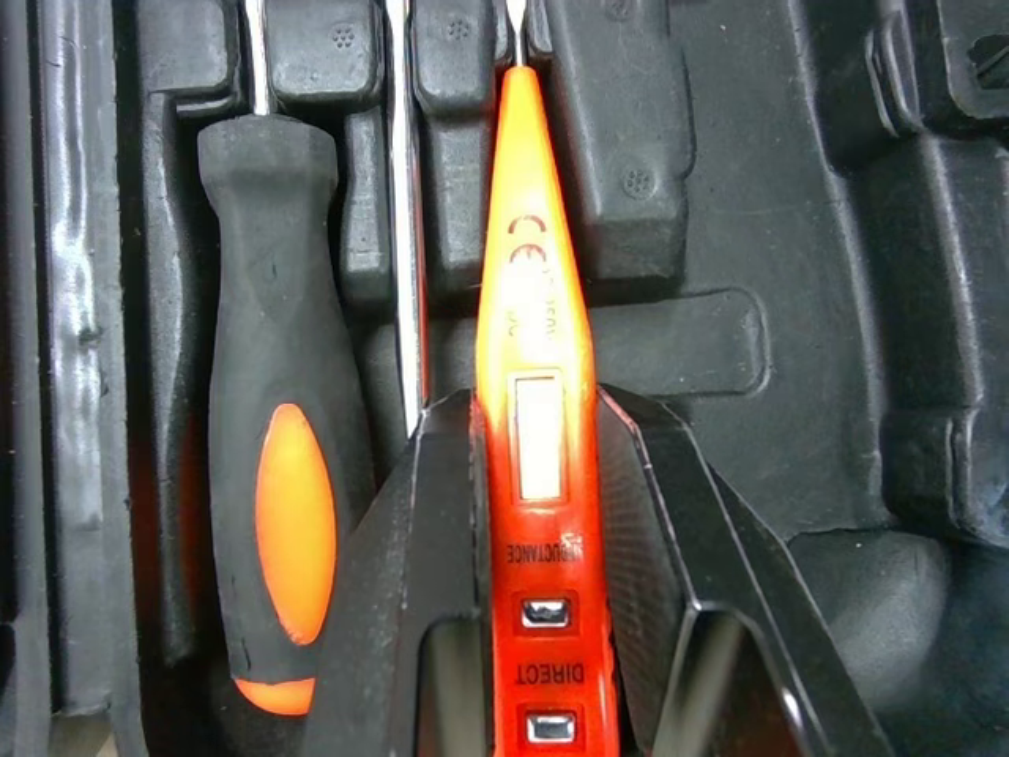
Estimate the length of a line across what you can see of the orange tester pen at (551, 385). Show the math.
True size ≈ 1.7 cm
Edges: (476, 389), (594, 383)
Apparent size = sqrt((594 - 476)^2 + (389 - 383)^2) = 118 px
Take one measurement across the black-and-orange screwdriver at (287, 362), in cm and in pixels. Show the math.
True size ≈ 9.0 cm
Edges: (279, 116), (299, 713)
Apparent size = sqrt((299 - 279)^2 + (713 - 116)^2) = 597 px
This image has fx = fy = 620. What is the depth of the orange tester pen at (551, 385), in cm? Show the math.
Depth = focal length * true size / apparent size = 620 * 1.7 / 118 = 8.9 cm
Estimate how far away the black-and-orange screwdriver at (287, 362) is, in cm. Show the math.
Depth = focal length * true size / apparent size = 620 * 9.0 / 597 = 9.3 cm
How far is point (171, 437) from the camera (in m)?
0.097
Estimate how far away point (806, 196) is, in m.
0.114
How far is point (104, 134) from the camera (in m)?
0.096
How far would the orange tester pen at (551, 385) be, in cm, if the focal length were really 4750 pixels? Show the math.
Depth = focal length * true size / apparent size = 4750 * 1.7 / 118 = 68.4 cm
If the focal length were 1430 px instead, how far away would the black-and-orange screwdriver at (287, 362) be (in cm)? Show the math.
Depth = focal length * true size / apparent size = 1430 * 9.0 / 597 = 21.6 cm
